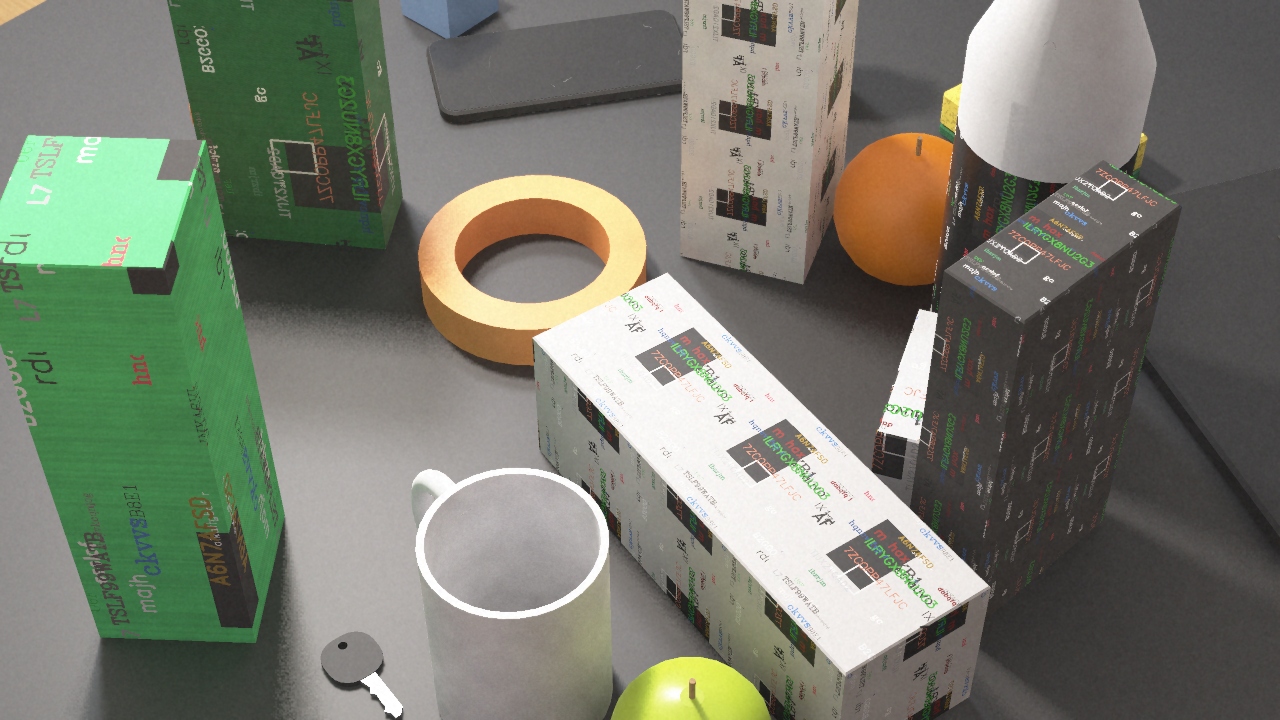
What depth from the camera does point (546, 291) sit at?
3.191 feet

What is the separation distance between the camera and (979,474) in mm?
758

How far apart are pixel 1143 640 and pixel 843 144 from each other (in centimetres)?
30.1

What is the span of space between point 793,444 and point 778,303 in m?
0.17

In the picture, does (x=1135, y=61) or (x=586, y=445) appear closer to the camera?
(x=1135, y=61)

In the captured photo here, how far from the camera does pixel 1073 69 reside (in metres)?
0.77

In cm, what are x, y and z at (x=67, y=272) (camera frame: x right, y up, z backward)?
(-19.6, 3.0, -67.4)

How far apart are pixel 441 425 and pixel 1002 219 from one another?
27.4cm

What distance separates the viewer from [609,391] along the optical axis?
0.82 meters

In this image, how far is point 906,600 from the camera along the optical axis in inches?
29.38

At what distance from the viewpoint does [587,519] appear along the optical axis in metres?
0.76

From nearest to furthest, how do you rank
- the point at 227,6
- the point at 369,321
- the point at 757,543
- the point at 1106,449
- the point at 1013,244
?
1. the point at 1013,244
2. the point at 757,543
3. the point at 1106,449
4. the point at 227,6
5. the point at 369,321

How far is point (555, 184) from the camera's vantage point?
0.99m

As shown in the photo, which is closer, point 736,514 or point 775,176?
point 736,514

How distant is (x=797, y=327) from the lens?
0.95 meters

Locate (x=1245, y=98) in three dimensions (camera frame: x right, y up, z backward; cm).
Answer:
(33.1, 14.3, -107.6)

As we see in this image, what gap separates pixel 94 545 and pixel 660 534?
0.23 m
